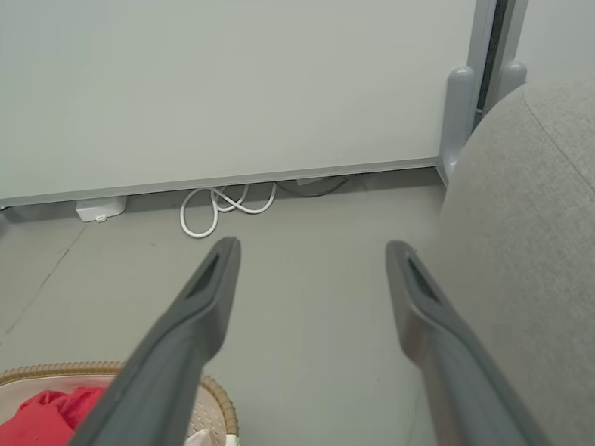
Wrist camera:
From the camera's viewpoint, the farther of the basket at [216, 401] and point [299, 32] is point [299, 32].
From the camera's viewpoint, the farther of the small white box at [100, 208] and the white partition panel at [175, 75] is the small white box.
From the camera's viewpoint, the farther of point [465, 390] and point [563, 242] is point [563, 242].
From the camera's viewpoint, the farther of point [49, 130] and point [536, 314] is point [49, 130].
From the camera's viewpoint, the farther of point [337, 34] and point [28, 392] is point [337, 34].
A string stretched from the basket at [216, 401] to the white partition panel at [175, 75] would measure 19 inches.
